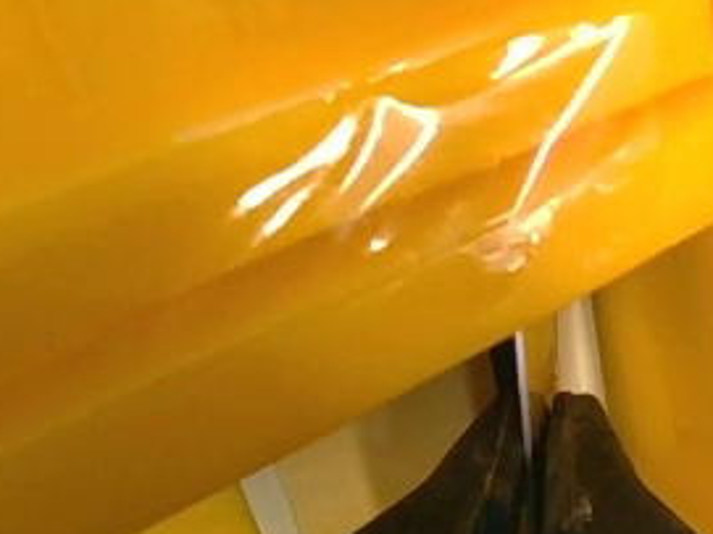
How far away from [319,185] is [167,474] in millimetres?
18

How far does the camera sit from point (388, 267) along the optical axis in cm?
6.8

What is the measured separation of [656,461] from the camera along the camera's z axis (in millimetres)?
182

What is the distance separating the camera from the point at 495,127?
67mm

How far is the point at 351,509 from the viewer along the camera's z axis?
0.576 feet

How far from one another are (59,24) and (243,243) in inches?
0.81

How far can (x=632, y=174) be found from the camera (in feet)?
0.233

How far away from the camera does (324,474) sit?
17.1 centimetres

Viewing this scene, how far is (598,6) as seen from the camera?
0.068 m

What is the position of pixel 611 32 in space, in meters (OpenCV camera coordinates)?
(0.016, -0.014, 0.068)

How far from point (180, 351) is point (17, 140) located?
0.014 m

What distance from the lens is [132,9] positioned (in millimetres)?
74

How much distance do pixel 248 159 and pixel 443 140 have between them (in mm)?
11

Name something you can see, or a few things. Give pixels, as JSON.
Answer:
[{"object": "thin pale card", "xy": [577, 343]}]

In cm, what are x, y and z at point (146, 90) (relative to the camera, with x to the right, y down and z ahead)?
(-1.1, -1.0, 6.6)
